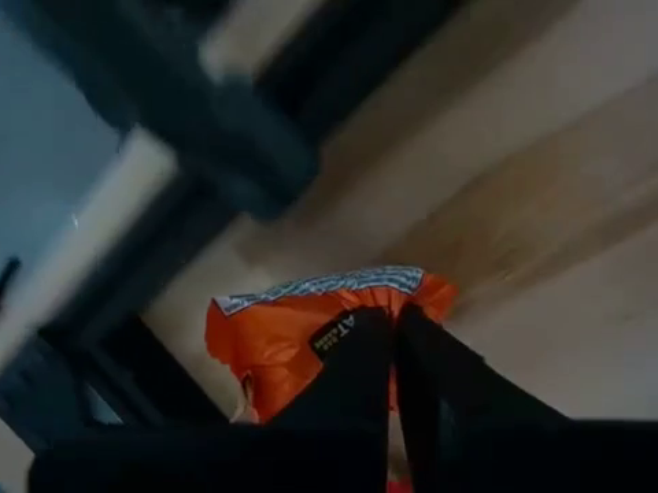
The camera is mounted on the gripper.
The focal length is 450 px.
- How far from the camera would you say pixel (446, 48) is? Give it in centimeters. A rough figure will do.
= 10
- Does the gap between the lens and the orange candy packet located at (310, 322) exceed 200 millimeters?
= nope
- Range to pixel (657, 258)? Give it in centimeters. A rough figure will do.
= 10
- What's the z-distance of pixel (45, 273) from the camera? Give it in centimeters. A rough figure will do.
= 17
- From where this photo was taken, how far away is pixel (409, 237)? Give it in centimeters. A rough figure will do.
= 12
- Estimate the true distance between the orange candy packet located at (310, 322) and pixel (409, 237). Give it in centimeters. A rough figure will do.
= 4
